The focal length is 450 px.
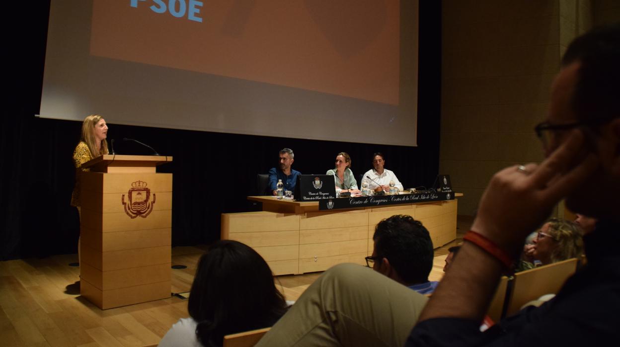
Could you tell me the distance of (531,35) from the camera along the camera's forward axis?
8117 mm

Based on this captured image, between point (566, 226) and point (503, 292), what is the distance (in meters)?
0.82

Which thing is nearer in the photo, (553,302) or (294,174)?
(553,302)

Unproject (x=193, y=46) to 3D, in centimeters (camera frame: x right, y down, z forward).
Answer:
(-122, -132, 467)

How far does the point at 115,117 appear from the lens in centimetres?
427

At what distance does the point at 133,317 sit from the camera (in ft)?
9.94

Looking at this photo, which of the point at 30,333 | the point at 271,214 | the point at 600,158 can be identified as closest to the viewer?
the point at 600,158

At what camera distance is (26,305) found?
125 inches

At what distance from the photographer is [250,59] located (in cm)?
512

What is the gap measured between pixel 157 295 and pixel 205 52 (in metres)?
2.60

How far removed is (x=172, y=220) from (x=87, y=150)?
2127 mm

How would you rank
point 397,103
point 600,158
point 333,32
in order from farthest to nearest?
point 397,103
point 333,32
point 600,158

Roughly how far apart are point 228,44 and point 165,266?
261 cm

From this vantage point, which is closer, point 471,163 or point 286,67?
point 286,67

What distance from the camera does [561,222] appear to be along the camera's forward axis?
212cm

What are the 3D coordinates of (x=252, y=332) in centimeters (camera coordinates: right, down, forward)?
(-12, 34, 96)

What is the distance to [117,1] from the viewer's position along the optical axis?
418 centimetres

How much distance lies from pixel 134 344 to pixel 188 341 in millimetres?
1611

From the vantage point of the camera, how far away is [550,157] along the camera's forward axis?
0.52 meters

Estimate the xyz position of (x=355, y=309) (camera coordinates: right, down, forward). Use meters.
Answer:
(0.09, 0.26, 0.86)

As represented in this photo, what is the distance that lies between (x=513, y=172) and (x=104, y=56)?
171 inches

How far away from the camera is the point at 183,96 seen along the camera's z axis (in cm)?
467
